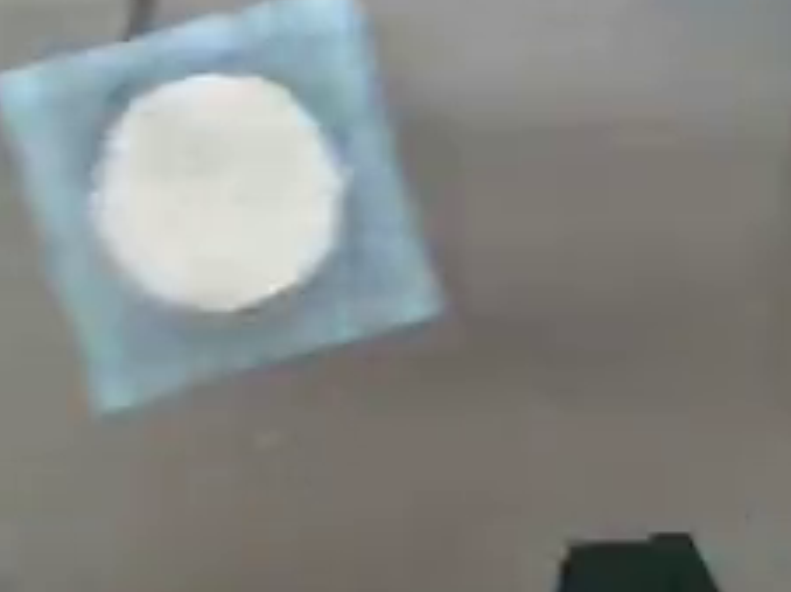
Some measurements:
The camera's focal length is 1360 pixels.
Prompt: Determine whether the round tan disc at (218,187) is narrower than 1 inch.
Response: nope

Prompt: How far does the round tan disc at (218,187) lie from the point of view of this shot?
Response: 18.3 inches

